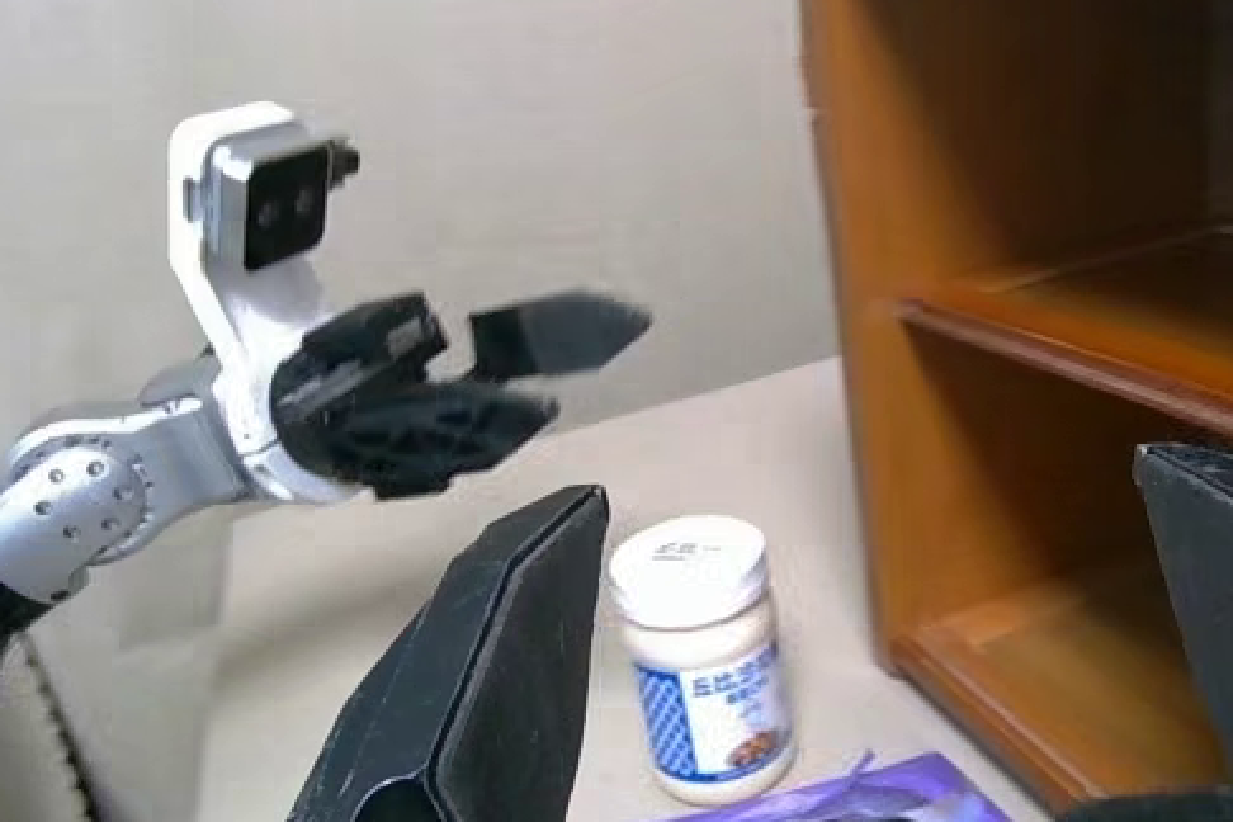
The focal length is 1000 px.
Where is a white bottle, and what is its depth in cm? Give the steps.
Position in the image: (691, 589)
Endpoints: (638, 670), (778, 649)
Apparent size = √((778 - 638)² + (670 - 649)²) = 142 px
Real size ≈ 4.9 cm
Distance from the camera = focal length × real size / apparent size = 1000 × 4.9 / 142 = 34.5 cm
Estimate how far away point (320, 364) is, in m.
0.340
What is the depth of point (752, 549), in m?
0.328
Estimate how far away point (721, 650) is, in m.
0.331
